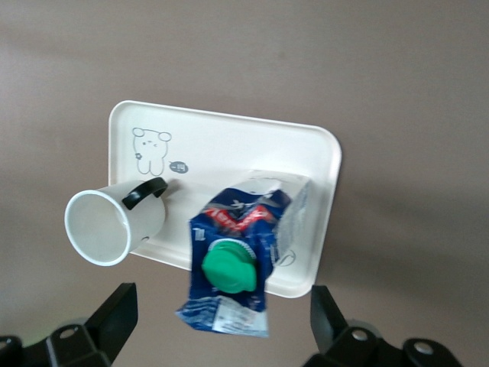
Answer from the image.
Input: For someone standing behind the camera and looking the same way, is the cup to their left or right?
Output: Left.
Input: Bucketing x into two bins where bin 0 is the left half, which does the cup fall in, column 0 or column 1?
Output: Column 0.
